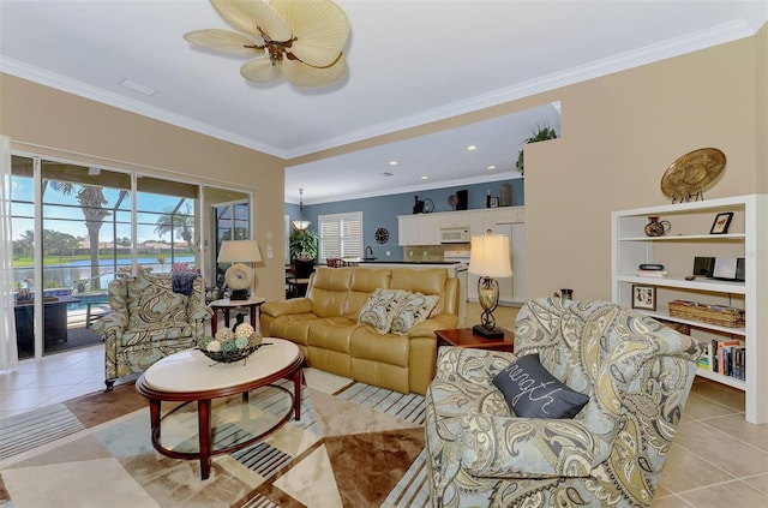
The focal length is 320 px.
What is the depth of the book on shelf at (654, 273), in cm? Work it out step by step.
Edges: (637, 273), (667, 273)
Actual size ≈ 25.2 cm
Size in pixels = 667 − 637 = 30 px
Depth = focal length × actual size ÷ size in pixels = 320 × 25.2 ÷ 30 = 268.8 cm
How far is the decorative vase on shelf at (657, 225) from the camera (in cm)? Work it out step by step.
Edges: (644, 227), (670, 227)
Actual size ≈ 22.2 cm
Size in pixels = 670 − 644 = 26 px
Depth = focal length × actual size ÷ size in pixels = 320 × 22.2 ÷ 26 = 273.2 cm
